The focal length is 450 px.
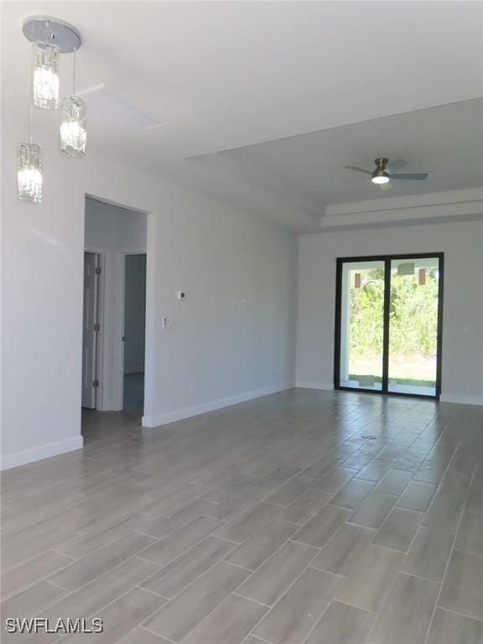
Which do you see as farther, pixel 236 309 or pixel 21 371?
pixel 236 309

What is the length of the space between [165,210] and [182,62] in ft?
8.45

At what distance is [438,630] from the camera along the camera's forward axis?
75.1 inches

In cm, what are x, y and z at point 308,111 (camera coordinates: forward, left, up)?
(339, -50, 158)

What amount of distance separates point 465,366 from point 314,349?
8.27 feet

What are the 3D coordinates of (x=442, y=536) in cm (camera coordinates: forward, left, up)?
(273, -121, -129)

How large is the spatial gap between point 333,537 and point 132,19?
309 centimetres

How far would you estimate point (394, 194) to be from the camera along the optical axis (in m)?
6.85

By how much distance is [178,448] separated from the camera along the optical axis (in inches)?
173

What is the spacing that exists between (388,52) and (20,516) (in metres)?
3.58

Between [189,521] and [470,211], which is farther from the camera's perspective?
[470,211]

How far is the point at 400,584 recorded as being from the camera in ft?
7.30

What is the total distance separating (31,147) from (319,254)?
6.31m

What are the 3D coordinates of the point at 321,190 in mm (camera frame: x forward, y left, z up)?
(6680, -1182, 1937)

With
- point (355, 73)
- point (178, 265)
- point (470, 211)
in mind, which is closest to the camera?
point (355, 73)

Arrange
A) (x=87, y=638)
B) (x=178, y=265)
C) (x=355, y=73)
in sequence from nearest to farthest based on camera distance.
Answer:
(x=87, y=638) < (x=355, y=73) < (x=178, y=265)

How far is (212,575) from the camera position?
2.27m

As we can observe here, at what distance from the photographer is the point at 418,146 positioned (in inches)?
193

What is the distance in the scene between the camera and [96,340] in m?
6.11

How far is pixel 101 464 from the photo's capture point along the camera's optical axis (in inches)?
153

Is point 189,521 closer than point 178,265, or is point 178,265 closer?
point 189,521

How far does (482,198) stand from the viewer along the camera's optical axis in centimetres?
641

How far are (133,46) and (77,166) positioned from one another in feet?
6.13
